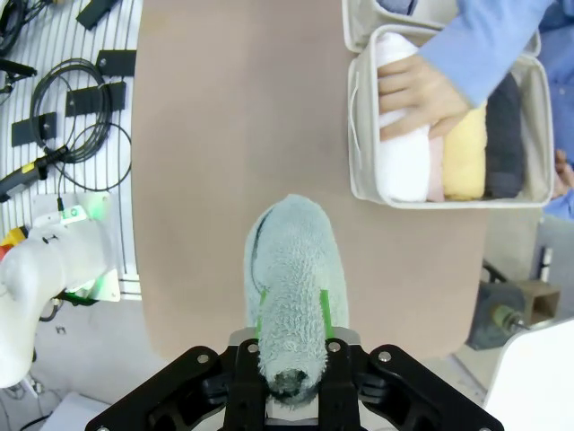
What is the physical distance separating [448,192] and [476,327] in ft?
3.146

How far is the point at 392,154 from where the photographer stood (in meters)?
0.351

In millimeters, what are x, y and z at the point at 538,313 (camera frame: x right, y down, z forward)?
(1402, 504, 1383)

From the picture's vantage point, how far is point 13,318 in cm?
32.1

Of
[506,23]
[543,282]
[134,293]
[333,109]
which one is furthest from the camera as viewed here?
[543,282]

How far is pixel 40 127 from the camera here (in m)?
0.562

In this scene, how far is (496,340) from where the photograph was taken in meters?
1.083

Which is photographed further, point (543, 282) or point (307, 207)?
point (543, 282)

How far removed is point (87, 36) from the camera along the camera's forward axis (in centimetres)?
55.1

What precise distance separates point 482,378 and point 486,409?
132.1cm

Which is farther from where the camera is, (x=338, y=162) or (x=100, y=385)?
(x=100, y=385)

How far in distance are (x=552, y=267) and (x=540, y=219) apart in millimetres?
354

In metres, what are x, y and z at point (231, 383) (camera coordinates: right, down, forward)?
(-0.016, 0.047, 0.086)

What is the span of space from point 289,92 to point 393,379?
44.2cm

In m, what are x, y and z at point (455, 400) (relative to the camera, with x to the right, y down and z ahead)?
(0.048, 0.051, 0.075)

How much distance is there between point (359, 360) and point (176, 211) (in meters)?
0.433

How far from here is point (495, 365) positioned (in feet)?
5.240

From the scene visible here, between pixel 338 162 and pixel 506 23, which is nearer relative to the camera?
pixel 506 23

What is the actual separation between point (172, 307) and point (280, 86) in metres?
0.391

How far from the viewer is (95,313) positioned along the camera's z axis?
143.1cm

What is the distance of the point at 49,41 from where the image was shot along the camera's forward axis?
1.778 feet

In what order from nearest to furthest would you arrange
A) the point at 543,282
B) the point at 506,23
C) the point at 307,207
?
1. the point at 307,207
2. the point at 506,23
3. the point at 543,282

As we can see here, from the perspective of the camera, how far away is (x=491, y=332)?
1066 millimetres
